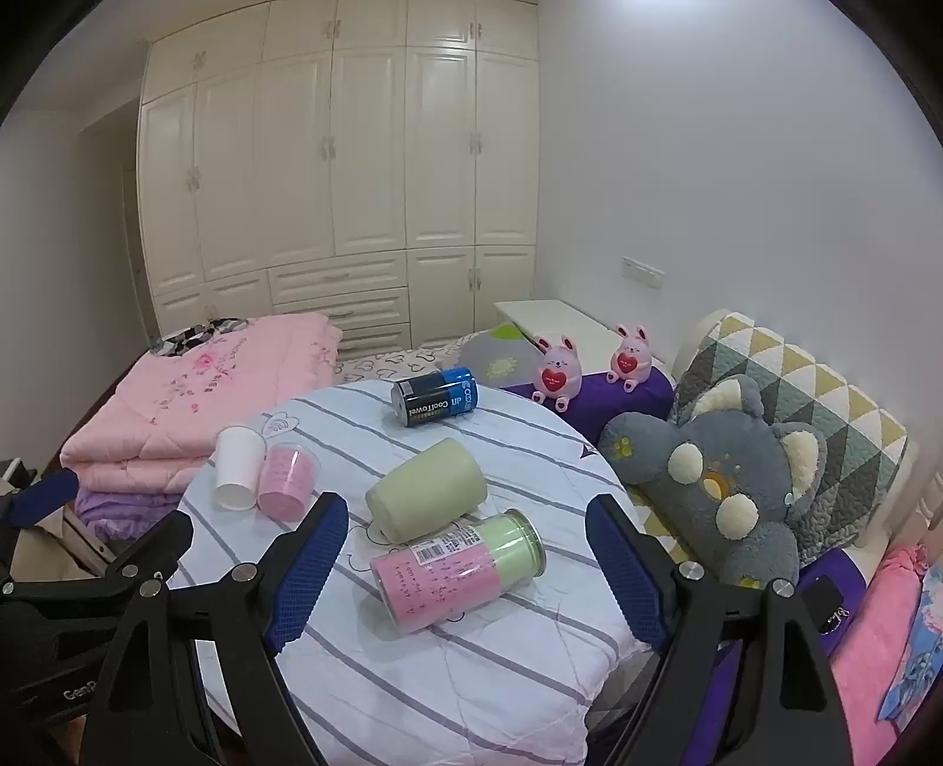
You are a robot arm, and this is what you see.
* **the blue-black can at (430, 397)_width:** 64 mm.
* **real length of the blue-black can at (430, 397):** 118 mm.
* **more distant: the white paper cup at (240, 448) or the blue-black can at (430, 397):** The blue-black can.
